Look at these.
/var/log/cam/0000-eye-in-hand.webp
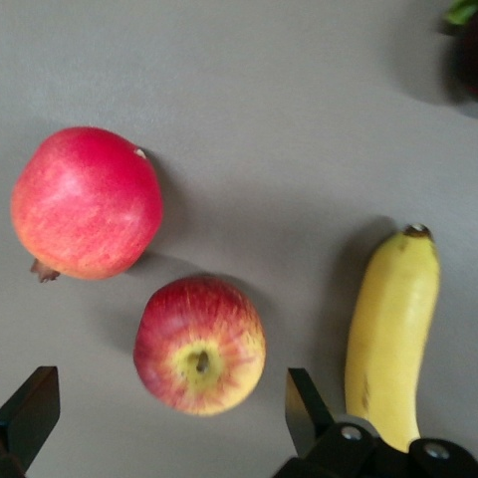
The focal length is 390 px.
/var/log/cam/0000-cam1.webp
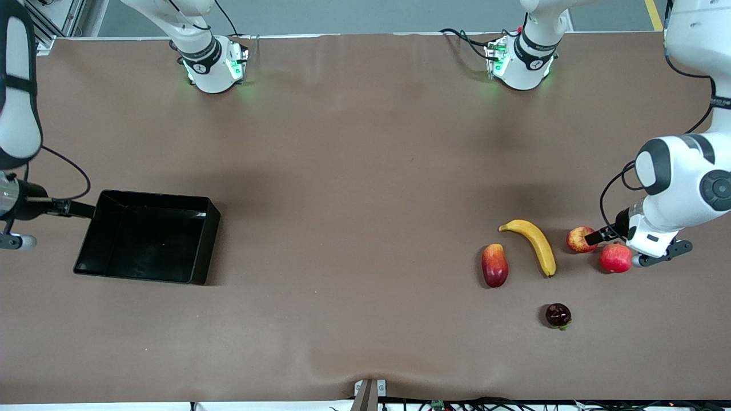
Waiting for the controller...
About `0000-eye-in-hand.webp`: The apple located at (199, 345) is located 3 cm from the end effector's fingertips.
